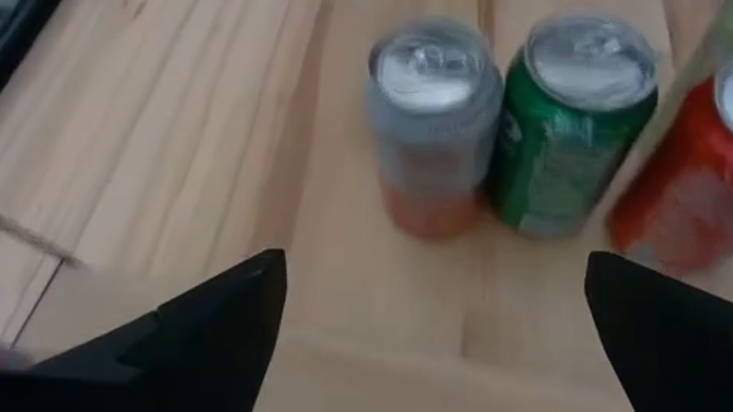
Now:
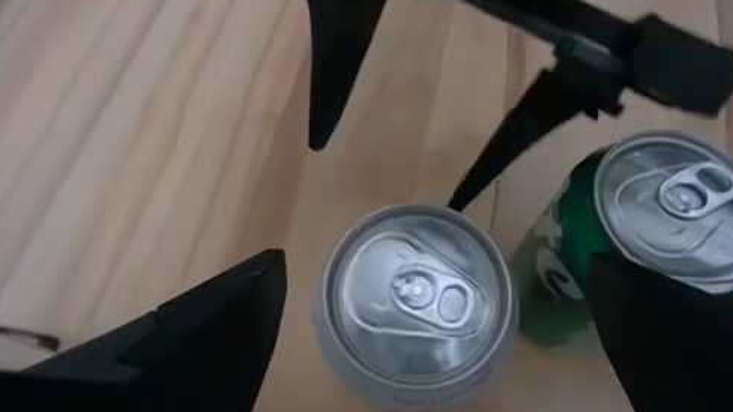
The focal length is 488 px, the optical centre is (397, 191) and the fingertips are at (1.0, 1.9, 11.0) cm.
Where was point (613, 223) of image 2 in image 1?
[539, 72]
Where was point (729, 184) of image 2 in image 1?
[622, 35]
